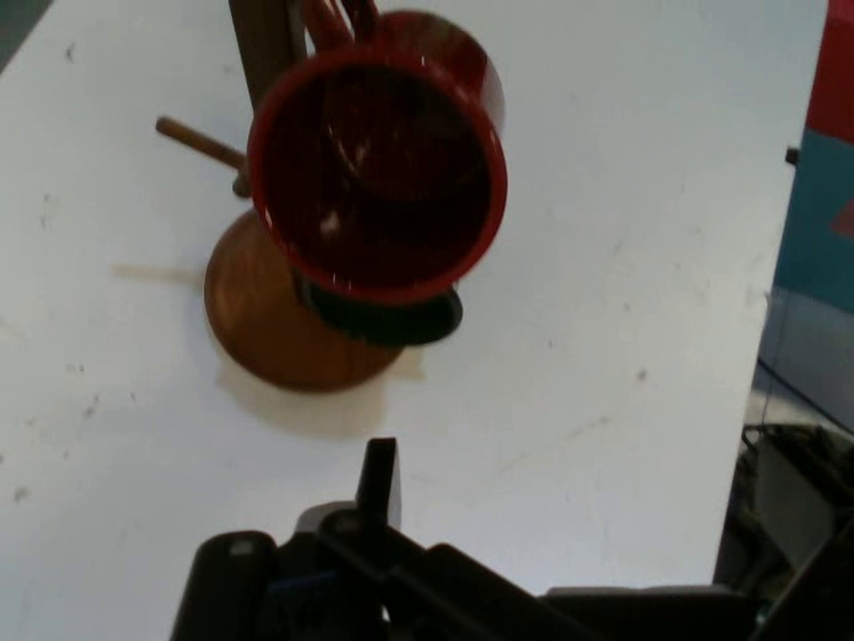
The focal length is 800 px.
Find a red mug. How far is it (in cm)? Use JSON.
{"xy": [378, 170], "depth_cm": 38.4}
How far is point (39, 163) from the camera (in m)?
0.60
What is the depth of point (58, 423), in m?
0.52
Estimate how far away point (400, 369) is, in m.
0.54
